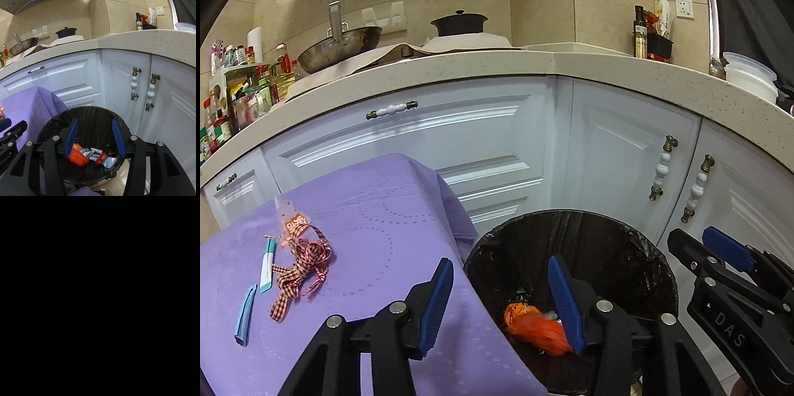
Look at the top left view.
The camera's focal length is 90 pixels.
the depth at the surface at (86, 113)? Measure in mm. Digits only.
343
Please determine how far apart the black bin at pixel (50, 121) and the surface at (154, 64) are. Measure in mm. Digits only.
373
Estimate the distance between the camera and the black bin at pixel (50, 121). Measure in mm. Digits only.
291
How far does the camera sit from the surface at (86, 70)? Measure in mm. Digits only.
574
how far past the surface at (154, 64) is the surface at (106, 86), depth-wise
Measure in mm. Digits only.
422
